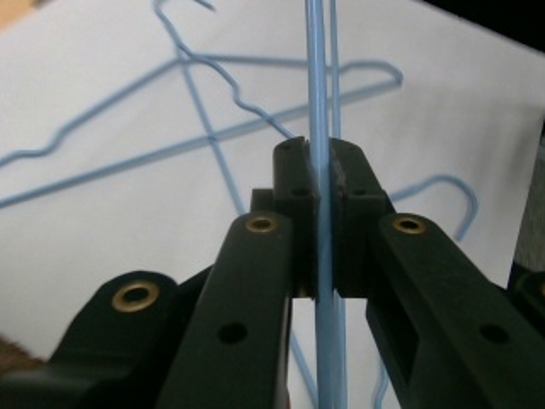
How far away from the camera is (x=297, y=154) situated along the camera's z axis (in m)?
0.111

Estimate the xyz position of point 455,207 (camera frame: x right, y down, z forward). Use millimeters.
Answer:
(161, 2, 316)

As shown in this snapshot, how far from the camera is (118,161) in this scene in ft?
0.989

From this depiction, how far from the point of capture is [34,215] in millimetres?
273

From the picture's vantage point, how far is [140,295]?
67 mm

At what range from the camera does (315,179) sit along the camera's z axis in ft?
0.335

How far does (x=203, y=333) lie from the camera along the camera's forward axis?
54mm

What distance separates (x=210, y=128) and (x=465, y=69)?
0.292 meters

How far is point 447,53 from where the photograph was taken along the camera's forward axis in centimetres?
40.8

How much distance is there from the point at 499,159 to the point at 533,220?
0.933 meters

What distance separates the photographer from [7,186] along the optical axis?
28.2 centimetres

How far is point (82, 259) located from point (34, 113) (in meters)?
0.142

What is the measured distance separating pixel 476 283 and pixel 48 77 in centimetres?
37.9

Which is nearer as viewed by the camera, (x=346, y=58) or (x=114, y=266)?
(x=114, y=266)

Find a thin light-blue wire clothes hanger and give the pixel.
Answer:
[321,103]

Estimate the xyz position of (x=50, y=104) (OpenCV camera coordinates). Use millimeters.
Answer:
(-187, -84, 321)

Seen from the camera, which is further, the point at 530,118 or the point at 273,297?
the point at 530,118

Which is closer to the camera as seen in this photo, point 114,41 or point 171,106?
point 171,106
